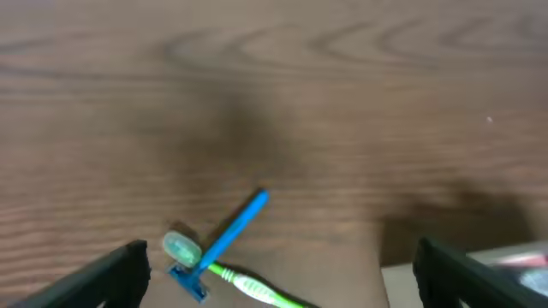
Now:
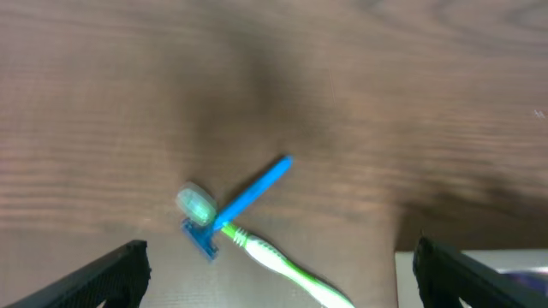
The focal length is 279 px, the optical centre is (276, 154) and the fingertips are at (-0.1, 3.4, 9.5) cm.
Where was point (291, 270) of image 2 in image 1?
[282, 302]
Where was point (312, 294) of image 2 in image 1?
out of view
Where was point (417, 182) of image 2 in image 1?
[390, 197]
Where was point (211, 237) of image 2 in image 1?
[198, 276]
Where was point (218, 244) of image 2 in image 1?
[206, 281]
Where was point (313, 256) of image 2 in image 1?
[302, 283]
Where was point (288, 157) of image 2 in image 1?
[265, 191]
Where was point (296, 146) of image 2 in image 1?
[271, 179]
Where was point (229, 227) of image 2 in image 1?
[215, 265]
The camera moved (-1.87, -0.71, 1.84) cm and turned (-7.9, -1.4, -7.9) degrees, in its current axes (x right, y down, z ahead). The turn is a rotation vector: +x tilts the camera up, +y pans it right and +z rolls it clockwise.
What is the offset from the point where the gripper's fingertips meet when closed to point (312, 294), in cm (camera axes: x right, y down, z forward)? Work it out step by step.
In image 1: out of view, so can't triangulate
Depth by eye ≈ 25.1 cm
Right of the camera = (x - centre x) × depth / focal length = (312 - 276) × 25.1 / 279 = 3.2 cm
Down from the camera = (y - centre y) × depth / focal length = (294 - 154) × 25.1 / 279 = 12.6 cm
Offset = (right, down, depth) - fingertips = (3.2, 12.6, 25.1) - (-0.1, 3.4, 9.5) = (3.3, 9.2, 15.6) cm
Between the fingers? no
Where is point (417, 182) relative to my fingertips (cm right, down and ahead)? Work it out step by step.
In image 1: (390, 197)
Lens distortion: small
With the camera's turn undone = (390, 197) rotated by (7.9, 1.4, 7.9) degrees = (392, 174)
Disparity in x = 392 - 417 = -25 px
Pixels from centre = 392 - 276 = 116 px
Depth = (focal length × move right - pixels from centre × move ahead) / disparity = (279 × (-1.87) - 116 × 1.84) / (-25) = (-521.73 - 213.44) / (-25) = -735.17 / (-25) = 29.4 cm
Right of the camera = (x - centre x) × depth / focal length = (417 - 276) × 29.4 / 279 = 14.9 cm
Down from the camera = (y - centre y) × depth / focal length = (182 - 154) × 29.4 / 279 = 3.0 cm
Offset = (right, down, depth) - fingertips = (14.9, 3.0, 29.4) - (-0.1, 3.4, 9.5) = (15.0, -0.4, 19.9) cm
Between the fingers? no
